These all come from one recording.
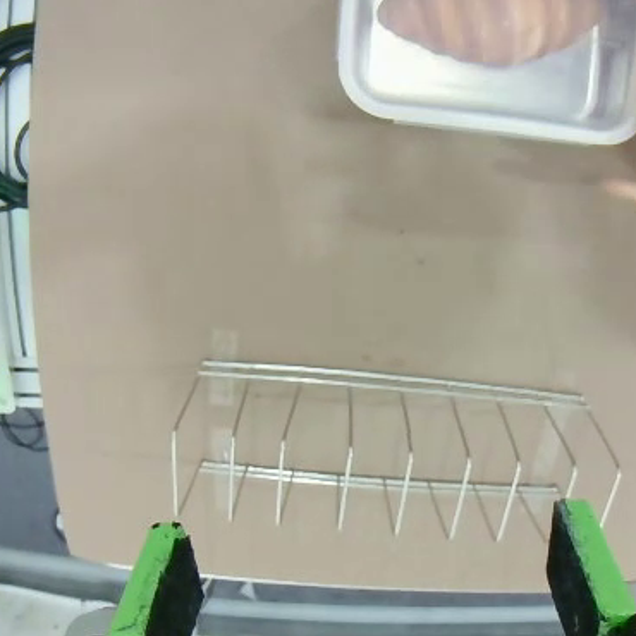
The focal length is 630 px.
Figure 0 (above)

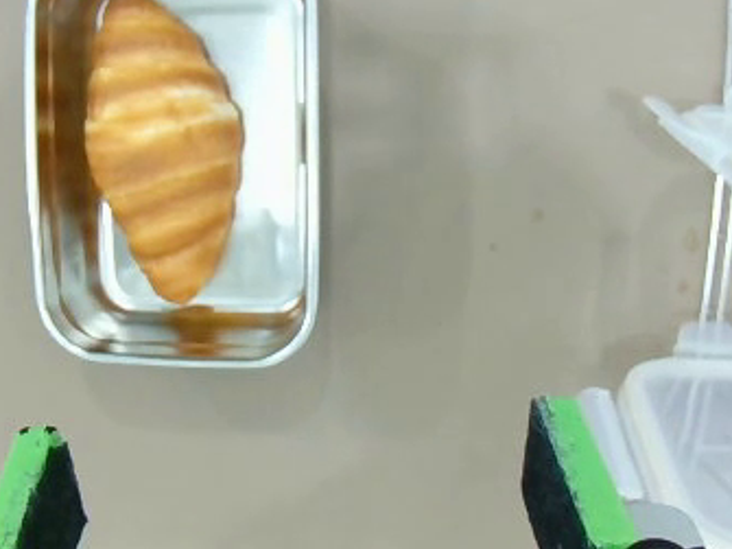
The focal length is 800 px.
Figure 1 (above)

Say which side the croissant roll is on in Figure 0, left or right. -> right
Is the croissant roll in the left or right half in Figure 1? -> left
